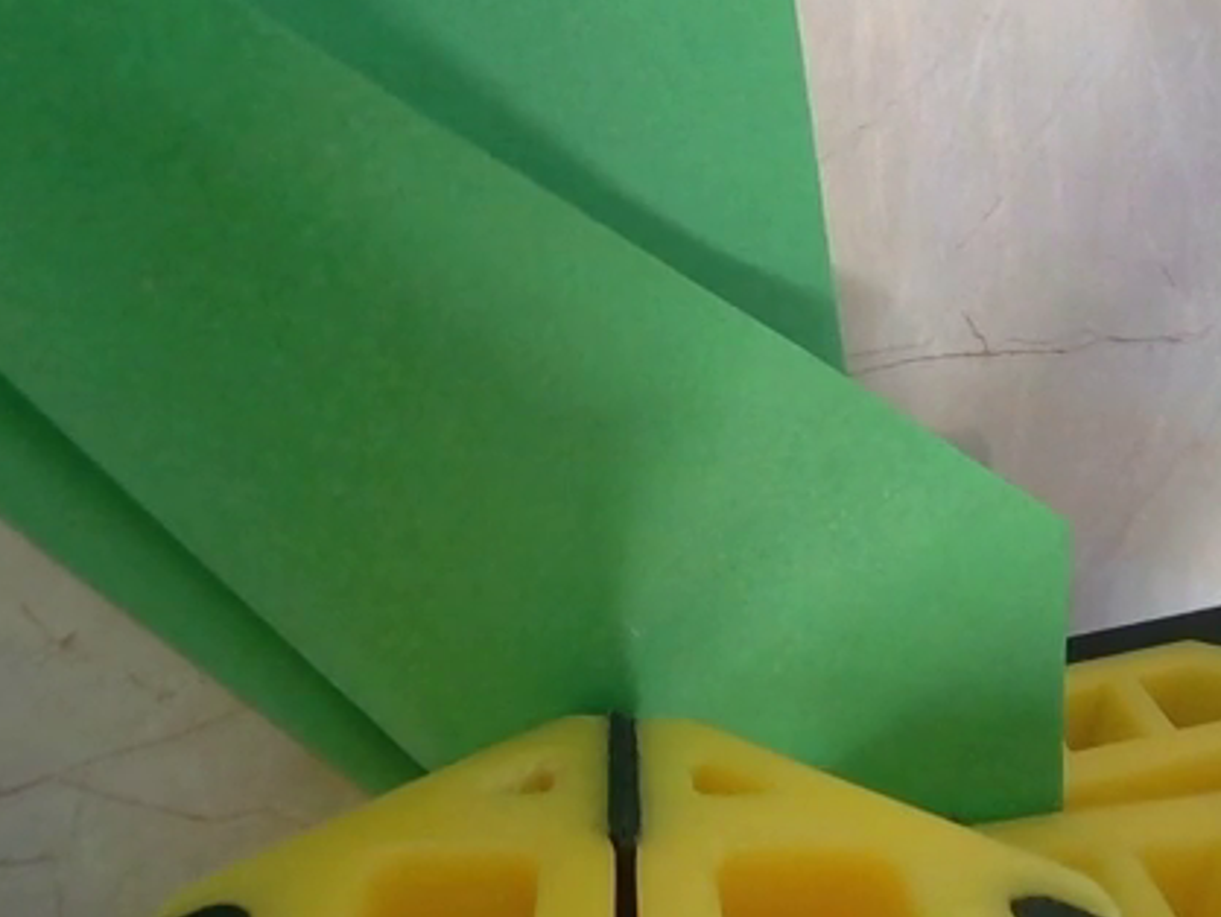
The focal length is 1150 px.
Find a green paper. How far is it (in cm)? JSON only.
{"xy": [518, 477], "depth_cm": 8.3}
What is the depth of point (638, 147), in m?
0.090
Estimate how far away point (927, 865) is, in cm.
6.7
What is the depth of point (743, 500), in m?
0.094
